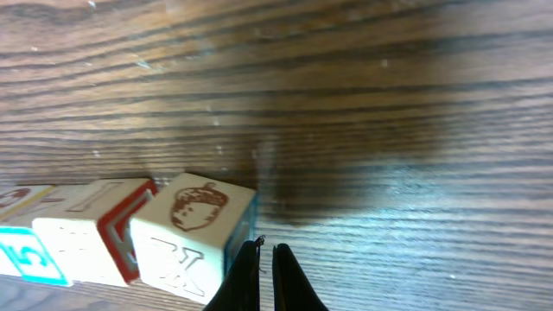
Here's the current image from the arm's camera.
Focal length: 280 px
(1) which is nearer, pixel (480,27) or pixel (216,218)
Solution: Pixel (480,27)
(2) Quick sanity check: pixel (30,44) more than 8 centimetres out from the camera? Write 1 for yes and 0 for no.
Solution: 1
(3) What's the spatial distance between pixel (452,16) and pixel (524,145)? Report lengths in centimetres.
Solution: 3.9 centimetres
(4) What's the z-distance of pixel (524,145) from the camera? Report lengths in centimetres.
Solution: 7.2 centimetres
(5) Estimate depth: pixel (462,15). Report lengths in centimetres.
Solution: 6.4 centimetres
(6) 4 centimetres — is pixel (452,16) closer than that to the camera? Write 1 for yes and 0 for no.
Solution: 0
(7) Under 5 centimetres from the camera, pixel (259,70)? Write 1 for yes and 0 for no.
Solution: 0
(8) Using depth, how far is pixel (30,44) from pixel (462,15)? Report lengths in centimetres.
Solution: 13.9 centimetres
